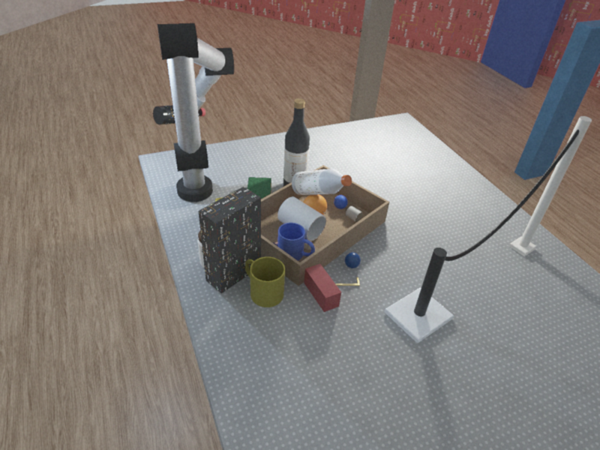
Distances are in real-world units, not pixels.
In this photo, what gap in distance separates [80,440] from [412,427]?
1114 mm

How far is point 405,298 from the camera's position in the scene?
3.869 ft

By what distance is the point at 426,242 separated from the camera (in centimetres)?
136.6

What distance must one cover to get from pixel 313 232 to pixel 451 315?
1.398 ft

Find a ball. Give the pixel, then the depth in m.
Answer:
(352, 260), 1.242 m

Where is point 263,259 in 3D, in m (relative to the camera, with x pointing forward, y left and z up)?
(1.157, 0.089, -0.085)

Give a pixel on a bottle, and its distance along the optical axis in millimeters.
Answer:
(296, 145), 1394 millimeters

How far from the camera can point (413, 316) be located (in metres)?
1.14

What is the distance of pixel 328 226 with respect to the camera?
1.39 metres

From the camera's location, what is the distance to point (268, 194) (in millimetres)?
1440

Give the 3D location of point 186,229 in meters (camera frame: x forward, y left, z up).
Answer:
(1.352, 0.325, -0.014)

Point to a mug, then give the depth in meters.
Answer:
(266, 272), 1.189 meters

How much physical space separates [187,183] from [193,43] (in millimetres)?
423

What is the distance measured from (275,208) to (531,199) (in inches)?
71.75

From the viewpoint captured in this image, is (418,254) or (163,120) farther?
(163,120)

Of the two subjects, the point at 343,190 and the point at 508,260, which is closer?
the point at 508,260

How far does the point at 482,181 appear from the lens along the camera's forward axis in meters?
1.62

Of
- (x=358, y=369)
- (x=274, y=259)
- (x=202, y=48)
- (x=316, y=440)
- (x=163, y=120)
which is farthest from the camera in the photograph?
(x=163, y=120)

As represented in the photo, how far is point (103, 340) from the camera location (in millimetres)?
1787

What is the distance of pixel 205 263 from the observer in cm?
116.3
